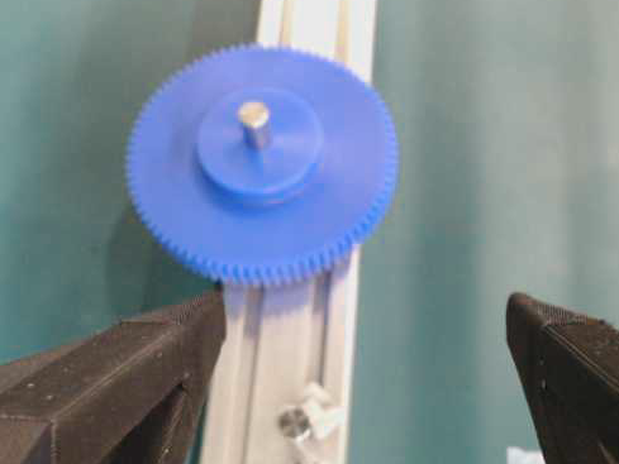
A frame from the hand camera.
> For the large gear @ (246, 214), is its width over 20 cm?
no
